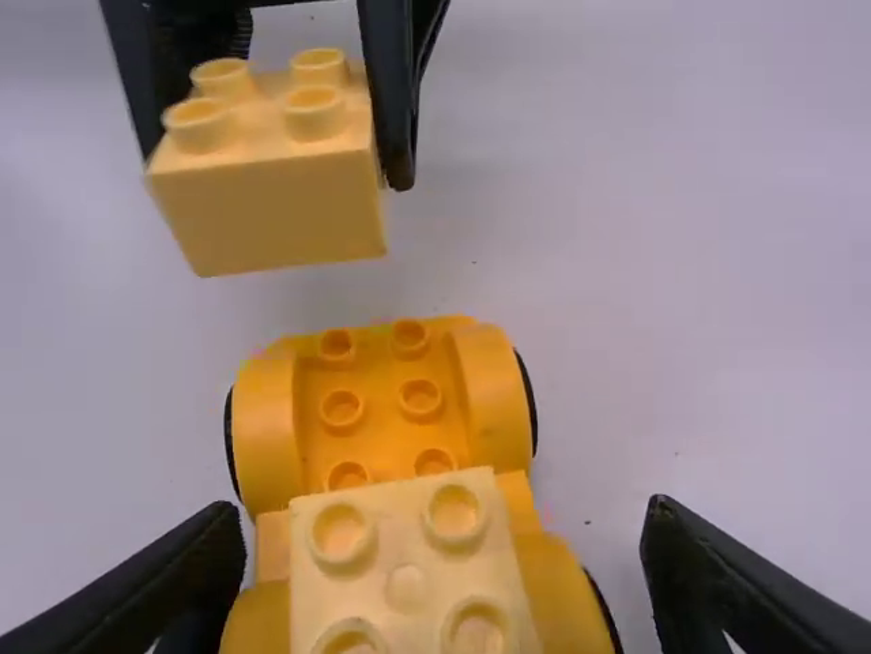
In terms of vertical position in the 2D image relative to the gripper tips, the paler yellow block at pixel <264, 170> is further up.
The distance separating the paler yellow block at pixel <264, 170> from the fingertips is 7 centimetres.
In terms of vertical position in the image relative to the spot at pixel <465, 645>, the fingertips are further up.
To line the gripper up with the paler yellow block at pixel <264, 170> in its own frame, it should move 2 centimetres left and 6 centimetres up.
